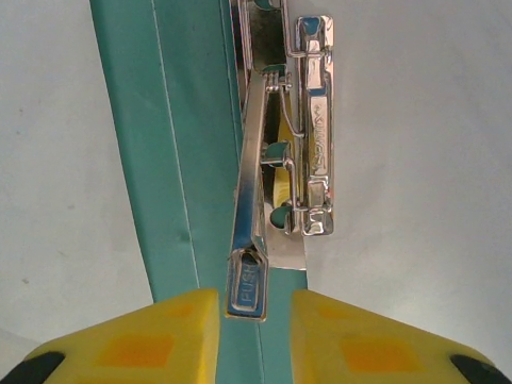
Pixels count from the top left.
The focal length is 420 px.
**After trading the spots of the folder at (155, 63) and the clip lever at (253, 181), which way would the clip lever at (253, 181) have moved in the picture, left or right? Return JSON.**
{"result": "left"}

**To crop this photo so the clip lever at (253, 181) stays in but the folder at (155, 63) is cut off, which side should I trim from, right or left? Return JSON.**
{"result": "left"}

